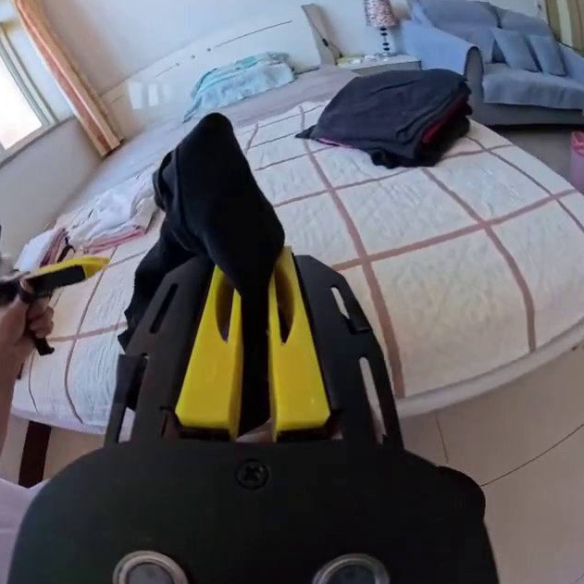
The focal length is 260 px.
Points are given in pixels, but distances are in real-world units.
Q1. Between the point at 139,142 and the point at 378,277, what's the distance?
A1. Roughly 214.4 cm in a straight line.

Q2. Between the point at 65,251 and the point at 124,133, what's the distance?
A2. Roughly 198.5 cm in a straight line.

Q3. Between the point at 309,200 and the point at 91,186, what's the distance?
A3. Roughly 164.7 cm in a straight line.

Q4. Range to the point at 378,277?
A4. Roughly 33.7 cm from the viewpoint.

